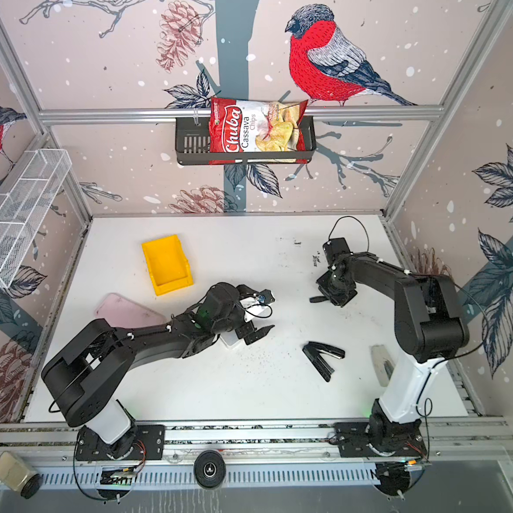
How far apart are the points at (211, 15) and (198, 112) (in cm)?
23.3
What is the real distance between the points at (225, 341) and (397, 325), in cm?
46.8
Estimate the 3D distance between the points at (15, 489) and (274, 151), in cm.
99.5
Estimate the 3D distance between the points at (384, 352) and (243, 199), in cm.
69.1
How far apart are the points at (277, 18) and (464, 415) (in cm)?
109.6
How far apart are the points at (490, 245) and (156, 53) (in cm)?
98.9
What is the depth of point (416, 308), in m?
0.527
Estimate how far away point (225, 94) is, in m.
0.938
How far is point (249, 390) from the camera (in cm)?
83.6
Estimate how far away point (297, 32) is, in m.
0.817
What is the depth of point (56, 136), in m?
1.007
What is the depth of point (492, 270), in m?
0.796
